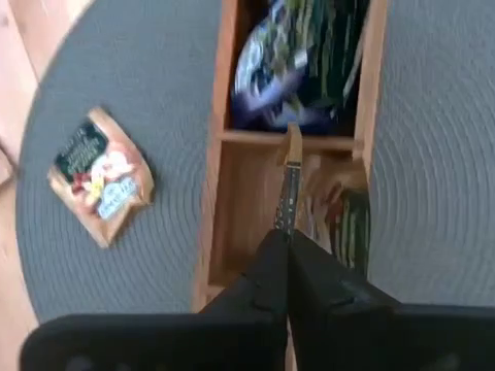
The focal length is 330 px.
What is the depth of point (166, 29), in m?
0.225
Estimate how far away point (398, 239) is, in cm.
19.4
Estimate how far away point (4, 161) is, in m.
0.248
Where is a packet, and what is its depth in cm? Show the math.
Position in the image: (100, 174)
Edges: (67, 205), (136, 147)
Span in pixels = sqrt((136 - 67)^2 + (205 - 147)^2) = 90 px
Real span: about 6.5 cm
Distance from the camera = focal length * real span / span in pixels = 330 * 6.5 / 90 = 23.8 cm
